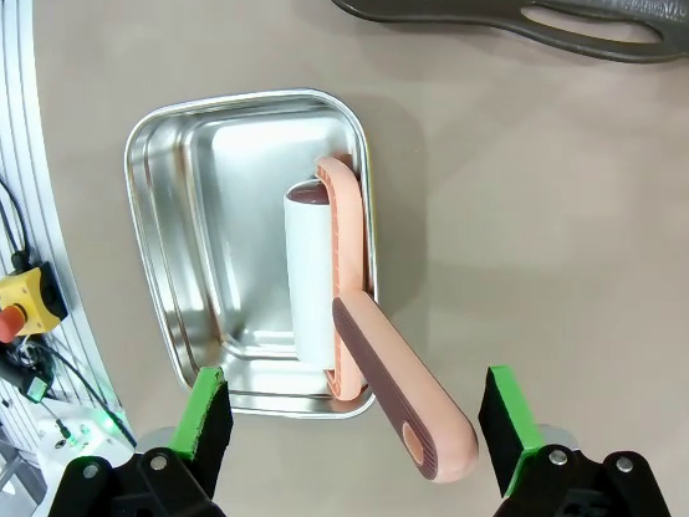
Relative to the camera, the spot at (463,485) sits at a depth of 34.2cm.
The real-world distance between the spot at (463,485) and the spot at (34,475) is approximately 90.7cm.
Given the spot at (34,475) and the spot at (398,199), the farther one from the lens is the spot at (34,475).
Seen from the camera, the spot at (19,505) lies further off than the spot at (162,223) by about 49.6cm.
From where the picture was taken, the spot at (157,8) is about 23.2cm away.
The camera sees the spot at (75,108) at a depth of 26.3cm.
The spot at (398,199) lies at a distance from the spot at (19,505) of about 111.2cm.
